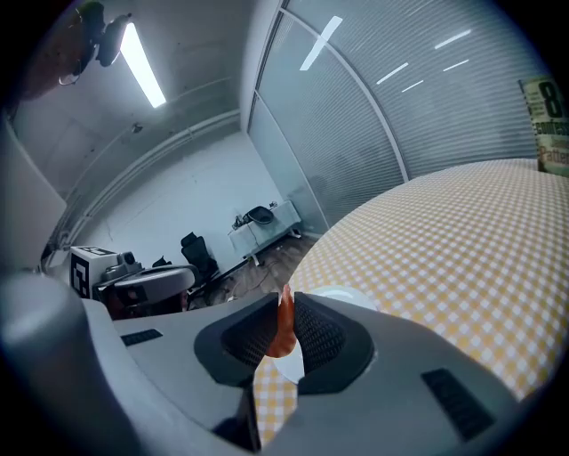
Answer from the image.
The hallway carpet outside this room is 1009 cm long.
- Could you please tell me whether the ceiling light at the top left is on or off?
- The ceiling light is on.
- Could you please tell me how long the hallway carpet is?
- 1009 cm
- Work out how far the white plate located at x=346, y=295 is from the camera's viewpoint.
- 0.18 m
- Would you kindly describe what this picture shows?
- A wide-angle view from a gripper shows its jaws around a small reddish-orange object above a yellow and white checked tablecloth, with an office-like room behind.
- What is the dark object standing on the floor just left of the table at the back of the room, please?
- It looks like a black office chair.
